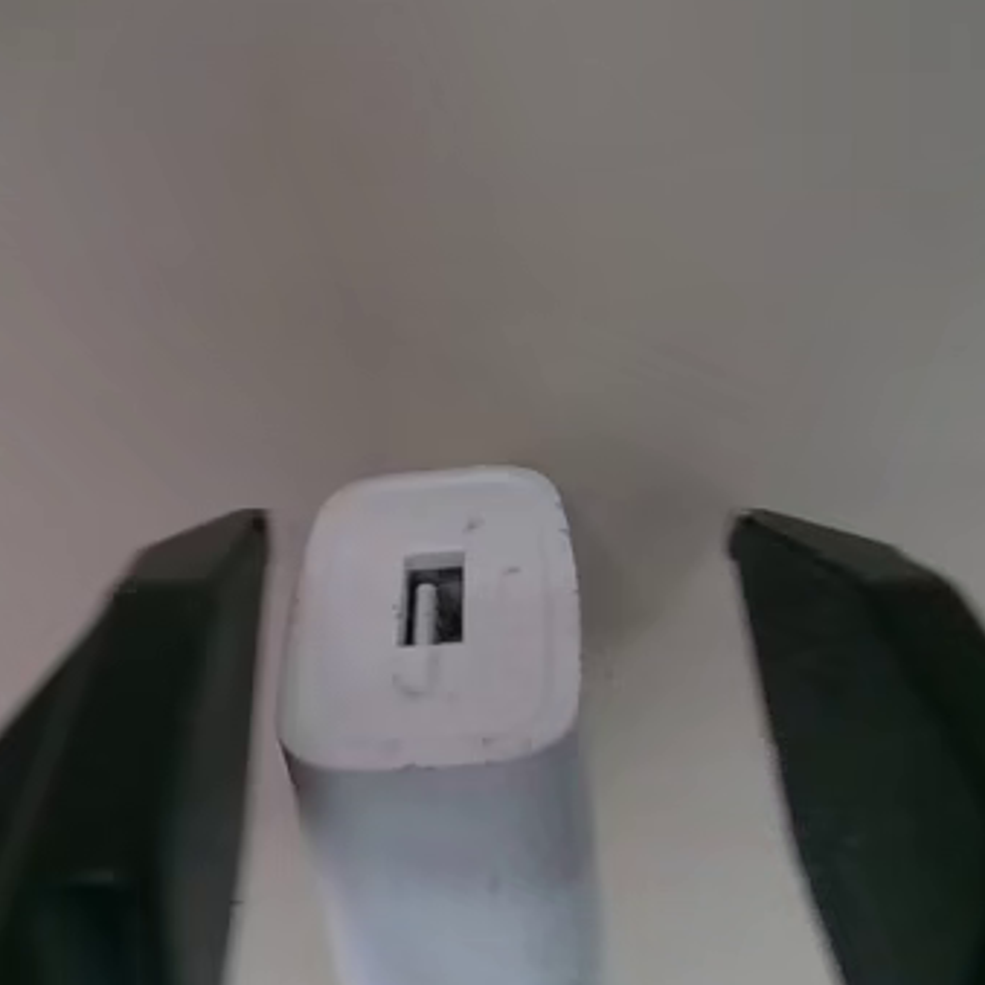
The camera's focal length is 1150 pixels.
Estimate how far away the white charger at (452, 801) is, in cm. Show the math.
Actual size ≈ 2.1 cm
Opposite edges: (299, 812), (584, 793)
Size in pixels = sqrt((584 - 299)^2 + (812 - 793)^2) = 286 px
Depth = focal length * actual size / size in pixels = 1150 * 2.1 / 286 = 8.4 cm
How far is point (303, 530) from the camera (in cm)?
11.4
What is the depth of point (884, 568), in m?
0.086
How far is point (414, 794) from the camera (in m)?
0.082
